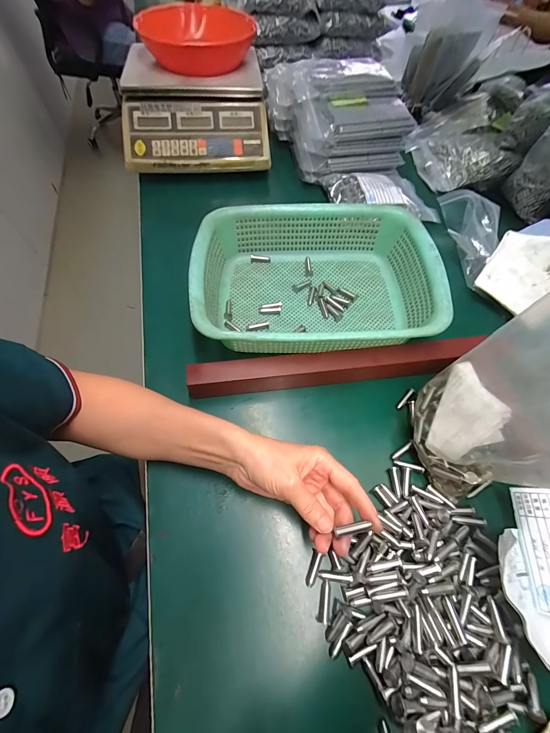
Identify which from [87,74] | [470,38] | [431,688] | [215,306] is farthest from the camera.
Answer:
[87,74]

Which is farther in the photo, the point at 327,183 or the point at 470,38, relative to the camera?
the point at 470,38

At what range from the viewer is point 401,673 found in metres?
0.24

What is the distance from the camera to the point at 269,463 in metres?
0.26

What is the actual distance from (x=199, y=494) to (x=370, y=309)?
0.32m

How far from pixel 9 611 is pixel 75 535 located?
0.155ft

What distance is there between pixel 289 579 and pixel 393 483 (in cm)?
13.8

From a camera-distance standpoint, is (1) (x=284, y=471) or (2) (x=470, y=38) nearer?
(1) (x=284, y=471)

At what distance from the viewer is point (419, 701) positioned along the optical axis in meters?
0.23

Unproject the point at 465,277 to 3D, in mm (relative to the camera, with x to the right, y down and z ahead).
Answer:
(296, -138, 472)

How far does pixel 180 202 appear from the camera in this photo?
611mm

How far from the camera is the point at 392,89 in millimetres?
532

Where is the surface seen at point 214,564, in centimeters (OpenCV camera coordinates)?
(-5.6, 18.2, 28.0)

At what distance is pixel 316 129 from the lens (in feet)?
1.68

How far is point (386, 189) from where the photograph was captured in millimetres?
521

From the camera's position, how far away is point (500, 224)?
441 mm

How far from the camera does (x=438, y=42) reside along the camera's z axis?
624 millimetres

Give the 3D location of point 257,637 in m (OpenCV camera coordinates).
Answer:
(-0.015, 0.229, 0.257)

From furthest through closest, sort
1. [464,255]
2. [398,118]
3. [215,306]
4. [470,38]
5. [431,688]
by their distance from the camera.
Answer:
[470,38] > [398,118] > [464,255] > [215,306] > [431,688]

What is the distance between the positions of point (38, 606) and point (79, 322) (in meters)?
1.67

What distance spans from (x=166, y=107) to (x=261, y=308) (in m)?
0.40

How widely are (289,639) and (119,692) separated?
199 millimetres
